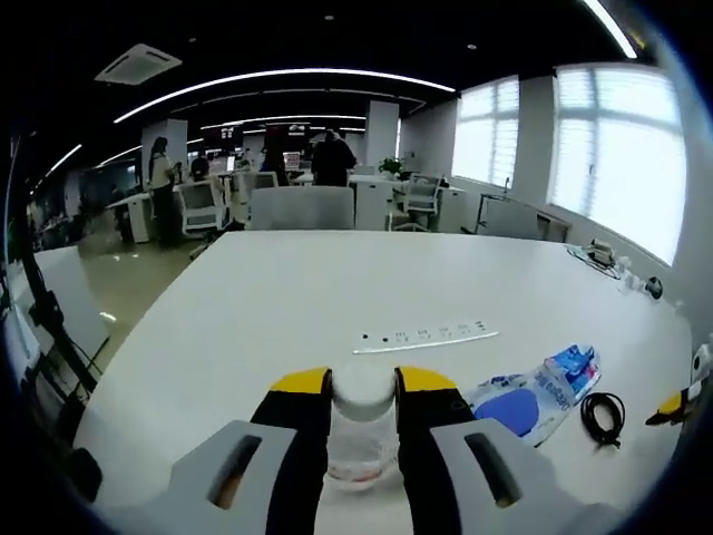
Has the spot at pixel (457,105) got more than 70 inches of space between it and the camera?
Answer:
Yes
Say the depth of the spot at pixel (164,259). Roughly is fine. Don't use digits.
Answer:
Ninety-one inches
How far into the scene is the spot at pixel (538,339), counting from the camera? Roughly is fine. Don't use digits.
Answer:
Fourteen inches
How far is the spot at pixel (230,382) from me, looking through this camera? Roughly is fine. Don't use digits.
Answer:
Ten inches
I want the one farther from the camera, the spot at pixel (273,279) or the spot at pixel (397,314).
Answer:
The spot at pixel (273,279)
What depth does the camera see the spot at pixel (294,126) at? Roughly is fine. Don't use digits.
Answer:
One hundred six inches
